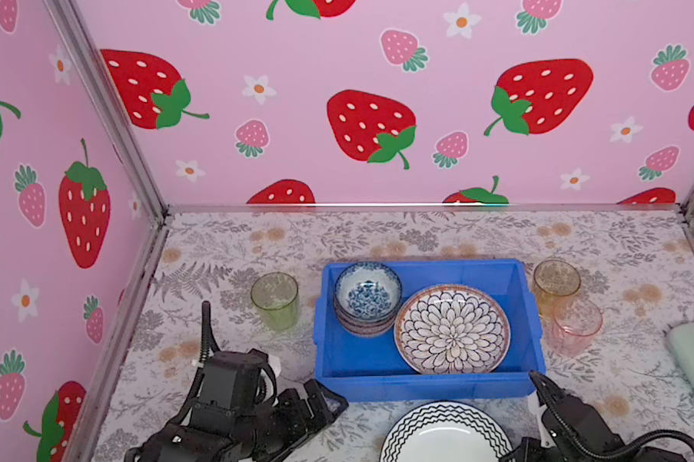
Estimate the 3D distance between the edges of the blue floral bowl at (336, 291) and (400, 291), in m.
0.114
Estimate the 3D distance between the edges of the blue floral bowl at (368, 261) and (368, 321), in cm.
10.7
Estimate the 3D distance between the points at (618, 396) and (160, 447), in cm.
73.3
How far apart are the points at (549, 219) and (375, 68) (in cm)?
50.2
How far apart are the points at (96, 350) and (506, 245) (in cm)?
82.7
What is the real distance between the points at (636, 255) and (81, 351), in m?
1.099
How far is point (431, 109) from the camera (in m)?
1.089
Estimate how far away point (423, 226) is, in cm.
121.5
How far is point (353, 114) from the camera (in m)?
1.096
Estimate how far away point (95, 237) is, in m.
1.039
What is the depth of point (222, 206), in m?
1.272
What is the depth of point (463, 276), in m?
1.043
